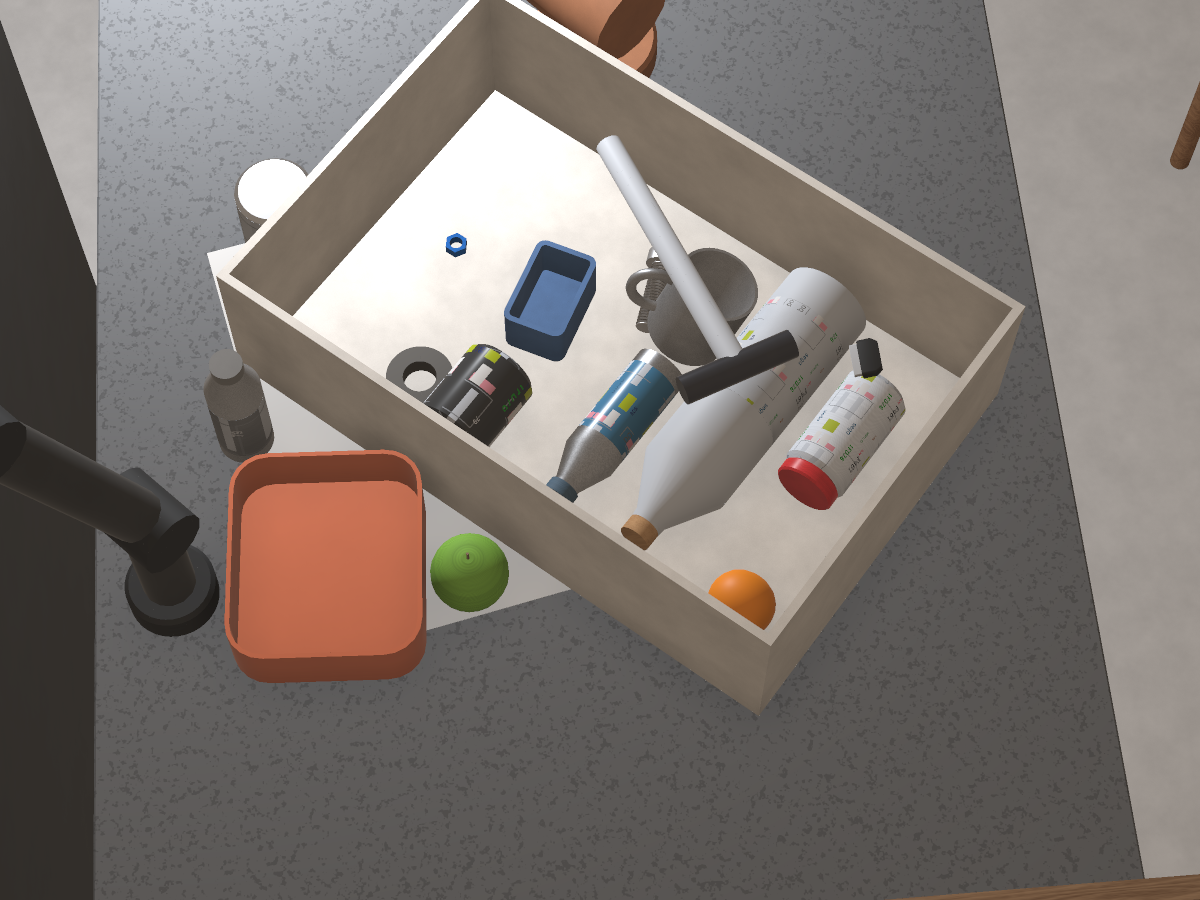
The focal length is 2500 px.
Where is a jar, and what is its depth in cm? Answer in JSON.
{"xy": [841, 440], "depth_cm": 227.3}
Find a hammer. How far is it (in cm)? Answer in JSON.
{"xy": [693, 291], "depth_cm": 226.1}
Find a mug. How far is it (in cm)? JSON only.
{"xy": [675, 314], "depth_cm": 231.1}
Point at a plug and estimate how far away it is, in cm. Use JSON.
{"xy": [866, 358], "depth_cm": 229.8}
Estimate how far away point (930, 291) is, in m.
2.28
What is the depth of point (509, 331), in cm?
236.2
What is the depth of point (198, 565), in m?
2.25
